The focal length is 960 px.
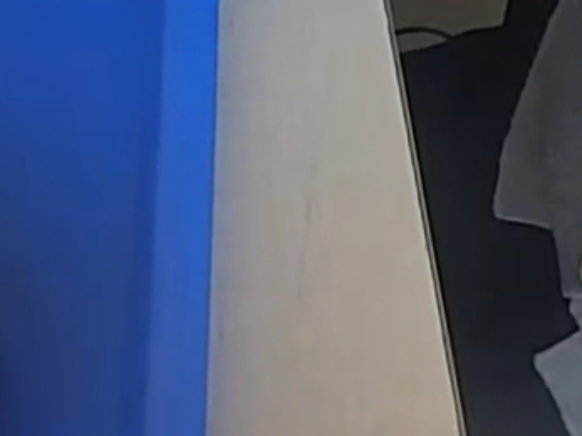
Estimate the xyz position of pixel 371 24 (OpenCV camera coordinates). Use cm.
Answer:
(2.5, -5.9, 29.0)

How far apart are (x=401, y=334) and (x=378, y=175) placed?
46mm

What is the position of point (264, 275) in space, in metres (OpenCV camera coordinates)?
(-0.007, 0.016, 0.272)

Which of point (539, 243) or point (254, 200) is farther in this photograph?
point (539, 243)

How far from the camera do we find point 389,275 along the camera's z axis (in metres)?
0.271

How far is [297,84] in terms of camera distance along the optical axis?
0.935 ft

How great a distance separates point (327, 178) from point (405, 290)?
0.128ft

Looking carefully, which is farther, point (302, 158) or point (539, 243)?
point (539, 243)

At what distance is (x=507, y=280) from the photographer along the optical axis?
1.240ft

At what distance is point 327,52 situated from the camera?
0.287m

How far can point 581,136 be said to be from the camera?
0.334 metres

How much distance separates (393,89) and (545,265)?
0.371 feet

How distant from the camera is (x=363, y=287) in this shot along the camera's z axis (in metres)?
0.271

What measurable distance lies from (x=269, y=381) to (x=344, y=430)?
0.078 feet

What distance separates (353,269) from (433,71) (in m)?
0.301

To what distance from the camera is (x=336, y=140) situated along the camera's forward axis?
0.282 m

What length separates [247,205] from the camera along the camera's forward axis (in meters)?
0.277

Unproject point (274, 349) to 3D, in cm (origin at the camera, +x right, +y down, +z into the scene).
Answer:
(-0.5, 3.6, 26.6)

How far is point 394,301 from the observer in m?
0.269
